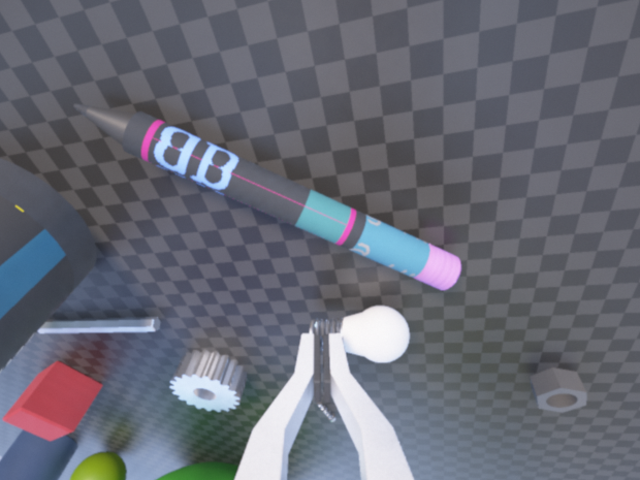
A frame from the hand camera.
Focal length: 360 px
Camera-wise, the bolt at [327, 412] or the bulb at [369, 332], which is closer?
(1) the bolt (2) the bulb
(2)
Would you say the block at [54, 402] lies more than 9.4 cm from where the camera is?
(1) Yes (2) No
(1)
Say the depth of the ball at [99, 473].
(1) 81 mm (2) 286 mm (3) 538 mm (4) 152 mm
(2)
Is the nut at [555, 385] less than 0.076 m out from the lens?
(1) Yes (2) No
(2)
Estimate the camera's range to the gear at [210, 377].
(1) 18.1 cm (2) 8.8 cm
(1)
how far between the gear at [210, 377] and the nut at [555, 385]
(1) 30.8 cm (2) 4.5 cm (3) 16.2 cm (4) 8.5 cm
(3)
